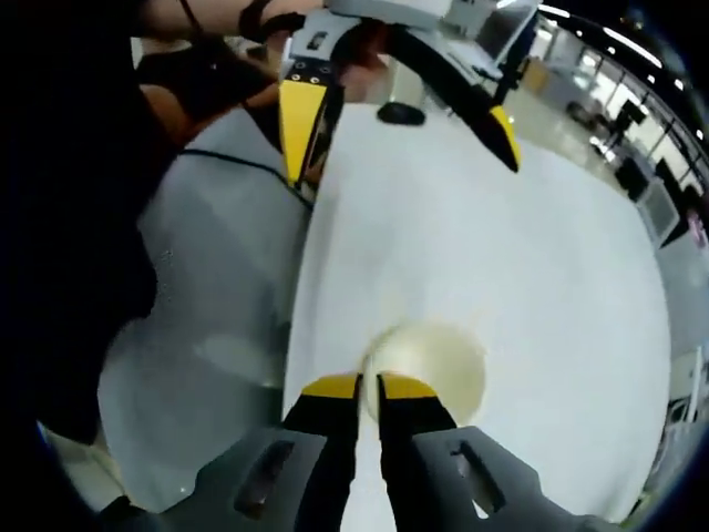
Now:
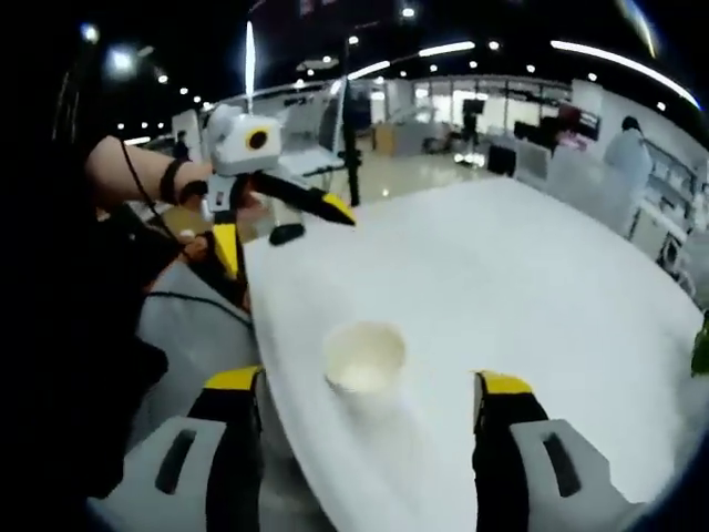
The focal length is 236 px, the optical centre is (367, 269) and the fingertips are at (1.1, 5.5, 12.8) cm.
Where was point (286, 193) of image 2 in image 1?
[434, 72]
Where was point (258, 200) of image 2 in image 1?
[384, 64]
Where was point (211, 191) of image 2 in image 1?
[306, 28]
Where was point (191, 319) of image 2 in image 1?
[231, 188]
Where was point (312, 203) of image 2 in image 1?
[471, 105]
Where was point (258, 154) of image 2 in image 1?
[408, 4]
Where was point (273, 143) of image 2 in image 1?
[438, 1]
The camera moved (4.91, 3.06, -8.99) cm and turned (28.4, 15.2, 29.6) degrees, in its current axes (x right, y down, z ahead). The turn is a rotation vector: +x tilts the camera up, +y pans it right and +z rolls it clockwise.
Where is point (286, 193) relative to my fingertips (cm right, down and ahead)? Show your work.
Same point in image 1: (434, 72)
Lens distortion: too large to triangulate
Depth by eye ~ 25.7 cm
Right of the camera ~ -9.6 cm
Down from the camera ~ -9.0 cm
From the fingertips = (right, down, depth) - fingertips = (-9.6, -9.0, 25.7) - (1.1, 5.5, 12.8) = (-10.7, -14.5, 12.9) cm
Is that point where the fingertips would close? no
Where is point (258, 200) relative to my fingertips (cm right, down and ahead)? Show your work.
Same point in image 1: (384, 64)
Lens distortion: too large to triangulate
Depth by eye ~ 27.2 cm
Right of the camera ~ -14.0 cm
Down from the camera ~ -9.0 cm
From the fingertips = (right, down, depth) - fingertips = (-14.0, -9.0, 27.2) - (1.1, 5.5, 12.8) = (-15.1, -14.5, 14.4) cm
Is that point where the fingertips would close? no
